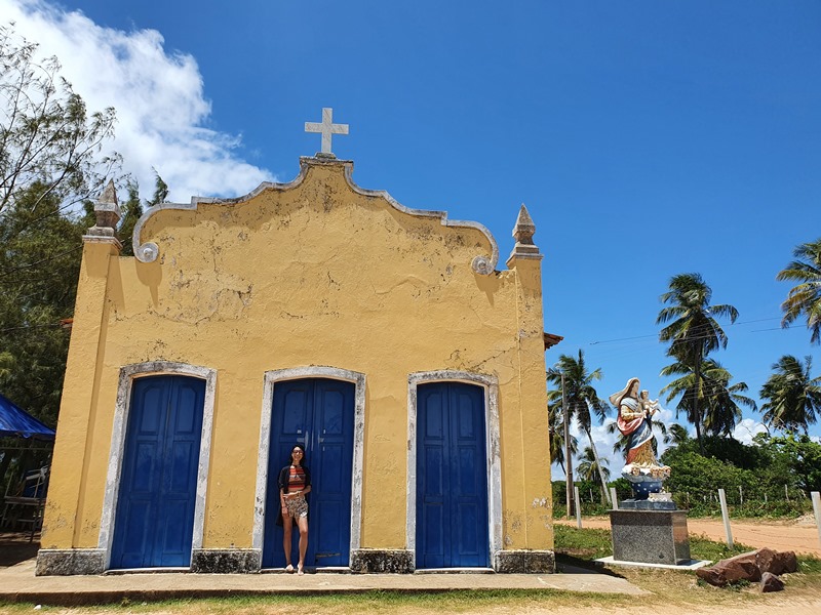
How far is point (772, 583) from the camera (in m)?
7.266
